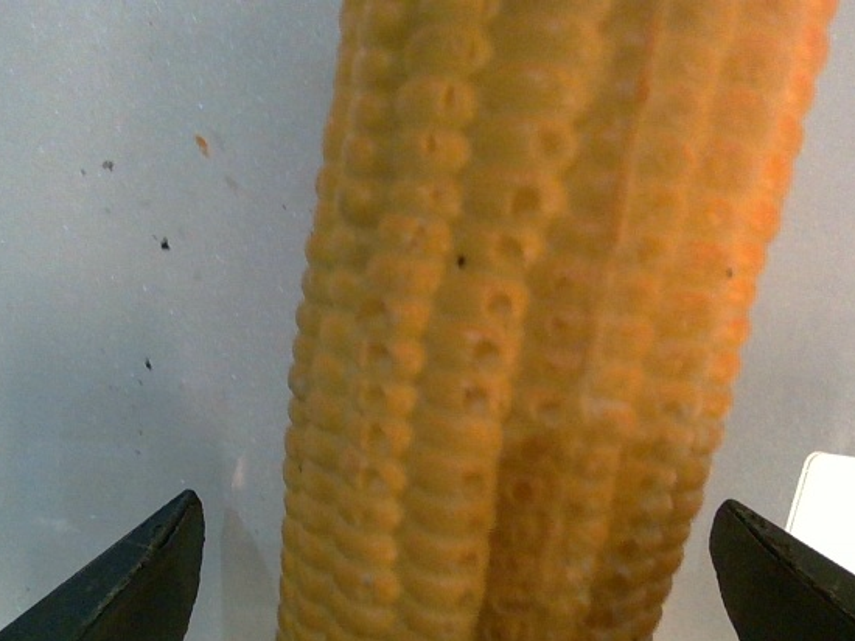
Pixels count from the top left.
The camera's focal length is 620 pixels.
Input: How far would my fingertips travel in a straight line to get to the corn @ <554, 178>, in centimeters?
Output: The corn @ <554, 178> is 6 centimeters away.
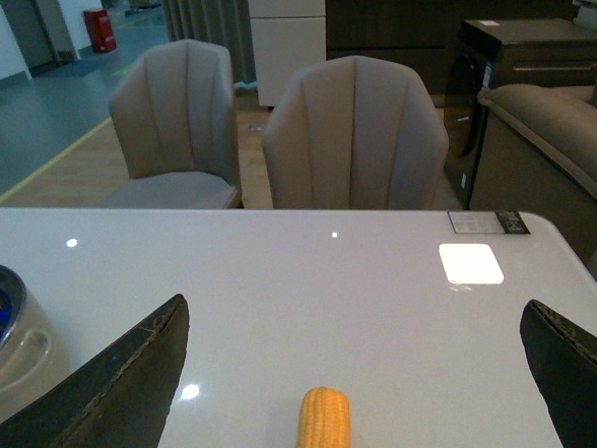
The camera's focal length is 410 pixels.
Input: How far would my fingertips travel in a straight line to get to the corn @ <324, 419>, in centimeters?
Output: The corn @ <324, 419> is 32 centimeters away.
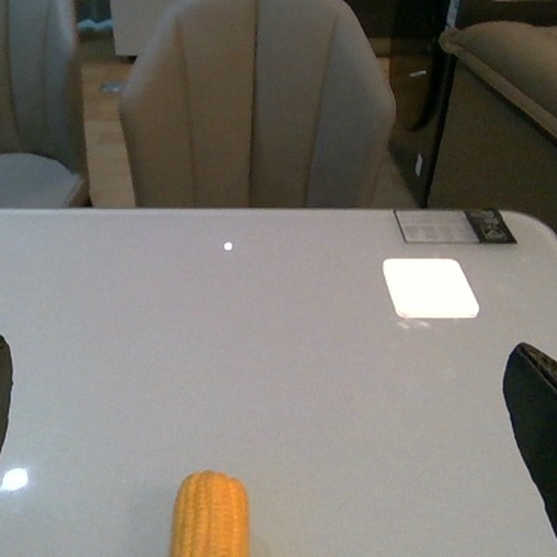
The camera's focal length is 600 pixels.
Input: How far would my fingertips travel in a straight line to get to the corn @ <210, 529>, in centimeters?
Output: The corn @ <210, 529> is 32 centimeters away.
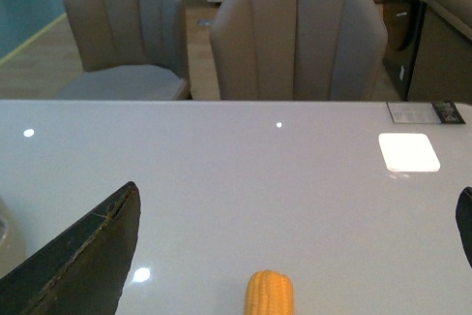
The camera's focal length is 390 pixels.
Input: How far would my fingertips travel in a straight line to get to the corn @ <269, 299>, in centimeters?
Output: The corn @ <269, 299> is 32 centimeters away.
